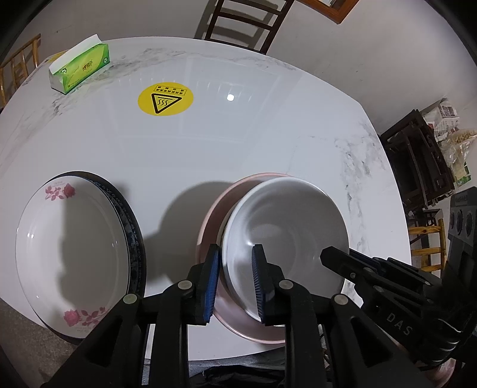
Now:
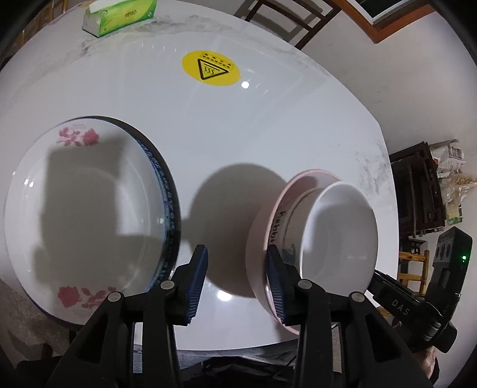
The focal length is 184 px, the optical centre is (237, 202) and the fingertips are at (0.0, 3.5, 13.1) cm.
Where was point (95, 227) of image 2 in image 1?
[83, 259]
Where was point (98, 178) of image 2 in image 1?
[80, 220]
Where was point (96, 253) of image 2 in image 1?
[87, 280]
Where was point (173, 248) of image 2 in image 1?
[142, 270]
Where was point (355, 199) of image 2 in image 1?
[304, 191]
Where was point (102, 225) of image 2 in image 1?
[88, 257]
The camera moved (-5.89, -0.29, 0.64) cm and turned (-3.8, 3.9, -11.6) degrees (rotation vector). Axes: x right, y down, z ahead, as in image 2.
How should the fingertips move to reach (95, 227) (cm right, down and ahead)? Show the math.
In image 1: (83, 259)
Lens distortion: too large to triangulate
Depth by eye ≈ 12.9 cm
Right of the camera ≈ -12.9 cm
Down from the camera ≈ 2.2 cm
Offset = (right, down, depth) − fingertips = (-12.9, 2.2, 12.9) − (0.0, 3.5, 13.1) = (-12.9, -1.3, -0.2) cm
Between the fingers? no
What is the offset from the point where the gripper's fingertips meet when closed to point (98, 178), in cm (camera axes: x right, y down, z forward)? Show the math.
In image 1: (80, 220)
Lens distortion: too large to triangulate
Depth by eye ≈ 13.6 cm
Right of the camera ≈ -13.2 cm
Down from the camera ≈ -2.4 cm
Offset = (right, down, depth) − fingertips = (-13.2, -2.4, 13.6) − (0.0, 3.5, 13.1) = (-13.2, -5.9, 0.5) cm
Between the fingers? no
